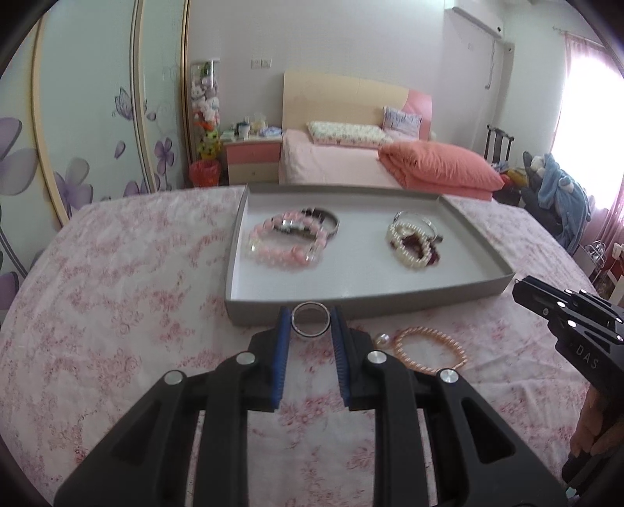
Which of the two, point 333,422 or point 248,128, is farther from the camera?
point 248,128

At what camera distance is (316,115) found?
187.2 centimetres

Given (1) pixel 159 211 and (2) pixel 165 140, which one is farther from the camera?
(2) pixel 165 140

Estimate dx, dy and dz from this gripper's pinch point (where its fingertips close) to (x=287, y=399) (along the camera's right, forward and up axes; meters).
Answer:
(-0.017, 0.019, -0.069)

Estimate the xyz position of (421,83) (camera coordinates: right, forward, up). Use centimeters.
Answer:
(112.4, 178.5, 174.0)

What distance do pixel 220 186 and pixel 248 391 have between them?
215.6 cm

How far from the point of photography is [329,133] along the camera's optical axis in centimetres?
164.0

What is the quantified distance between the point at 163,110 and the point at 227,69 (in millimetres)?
704

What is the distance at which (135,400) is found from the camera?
12.3 cm

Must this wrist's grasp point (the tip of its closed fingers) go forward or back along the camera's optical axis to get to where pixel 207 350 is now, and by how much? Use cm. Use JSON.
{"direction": "forward", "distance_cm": 4.2}

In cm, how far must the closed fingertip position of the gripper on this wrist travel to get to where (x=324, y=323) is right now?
0.9

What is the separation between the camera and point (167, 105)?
129.2 centimetres

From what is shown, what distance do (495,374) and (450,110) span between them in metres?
2.873

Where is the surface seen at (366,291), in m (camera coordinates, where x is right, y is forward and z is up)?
(0.055, 0.235, -0.037)

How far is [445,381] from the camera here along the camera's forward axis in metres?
0.061

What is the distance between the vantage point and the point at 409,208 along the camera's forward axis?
0.371 metres

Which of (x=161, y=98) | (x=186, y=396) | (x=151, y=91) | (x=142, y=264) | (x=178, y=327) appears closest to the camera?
(x=186, y=396)

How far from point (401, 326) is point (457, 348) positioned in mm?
61

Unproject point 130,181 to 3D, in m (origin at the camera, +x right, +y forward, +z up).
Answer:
(-1.020, 1.028, 0.414)

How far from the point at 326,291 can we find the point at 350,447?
14.6 centimetres

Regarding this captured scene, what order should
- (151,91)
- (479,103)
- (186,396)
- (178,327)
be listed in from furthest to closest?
(479,103) → (151,91) → (178,327) → (186,396)

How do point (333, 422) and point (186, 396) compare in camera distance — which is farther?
point (333, 422)

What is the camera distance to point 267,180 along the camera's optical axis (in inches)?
75.93

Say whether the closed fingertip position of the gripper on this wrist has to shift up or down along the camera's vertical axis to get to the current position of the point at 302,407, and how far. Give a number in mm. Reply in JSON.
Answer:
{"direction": "down", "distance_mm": 74}

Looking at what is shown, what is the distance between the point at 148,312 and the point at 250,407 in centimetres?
18.7

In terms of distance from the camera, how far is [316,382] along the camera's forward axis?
162 millimetres

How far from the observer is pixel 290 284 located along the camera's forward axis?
23.5 centimetres
